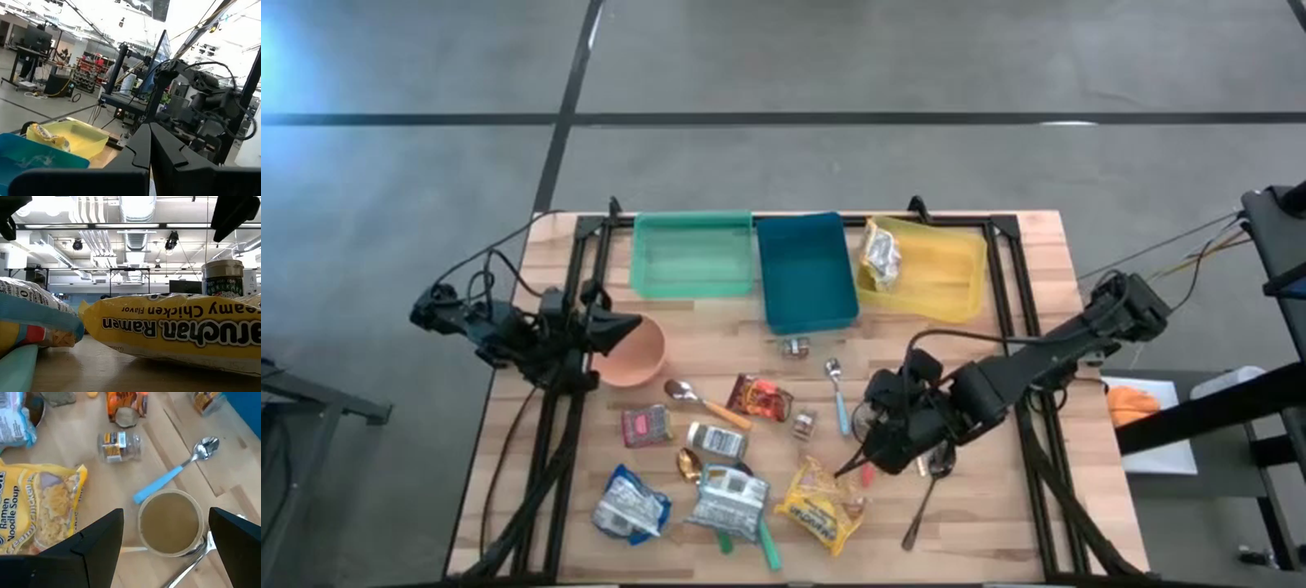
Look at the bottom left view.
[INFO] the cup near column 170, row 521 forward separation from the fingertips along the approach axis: 41 mm
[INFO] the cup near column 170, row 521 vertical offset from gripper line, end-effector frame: 28 mm down
